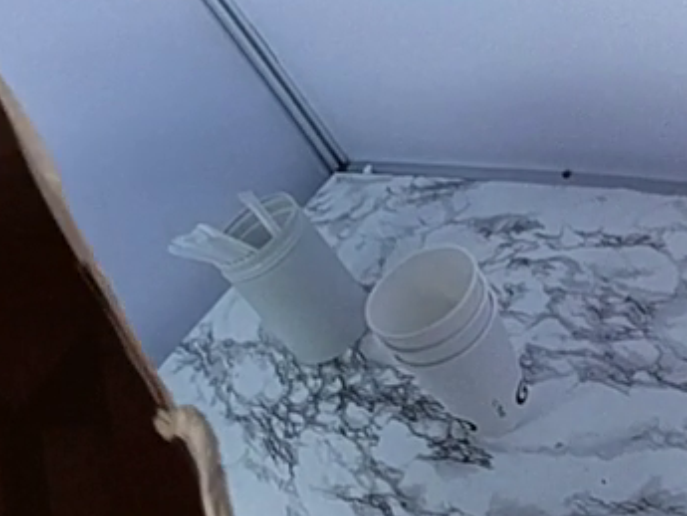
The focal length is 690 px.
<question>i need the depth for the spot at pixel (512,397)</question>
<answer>approximately 51.1 cm</answer>
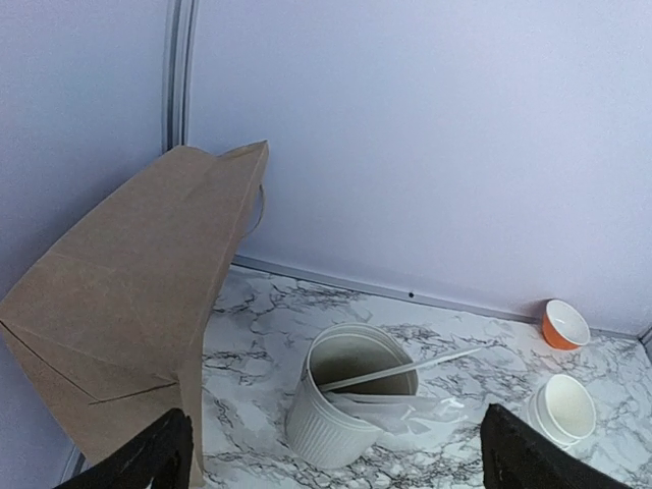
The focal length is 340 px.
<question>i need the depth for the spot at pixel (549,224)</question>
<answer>approximately 51.4 cm</answer>
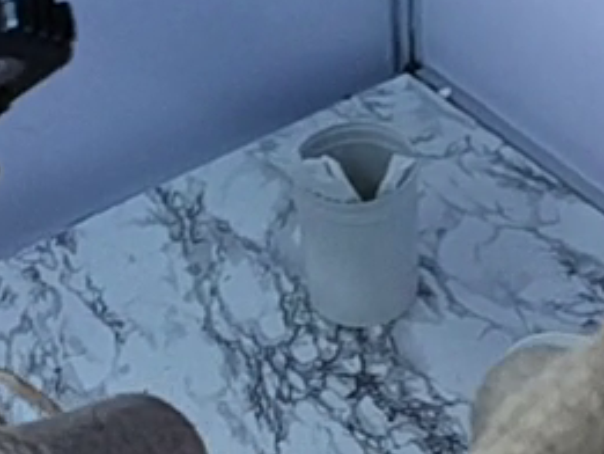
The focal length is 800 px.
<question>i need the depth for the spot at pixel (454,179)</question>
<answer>approximately 85.3 cm</answer>
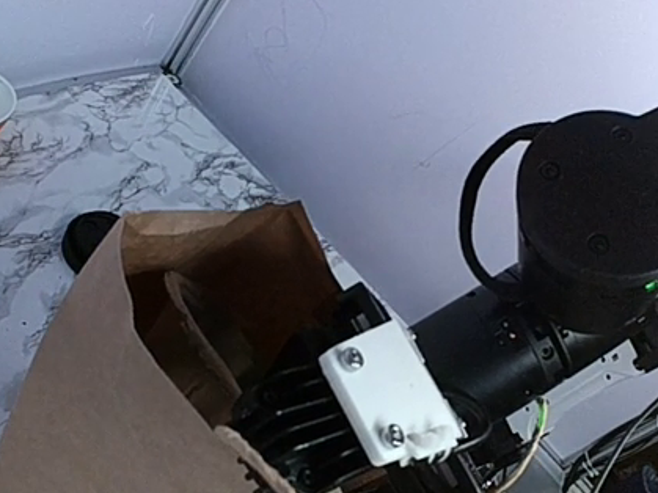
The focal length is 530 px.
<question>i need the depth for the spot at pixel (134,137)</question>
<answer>approximately 70.7 cm</answer>
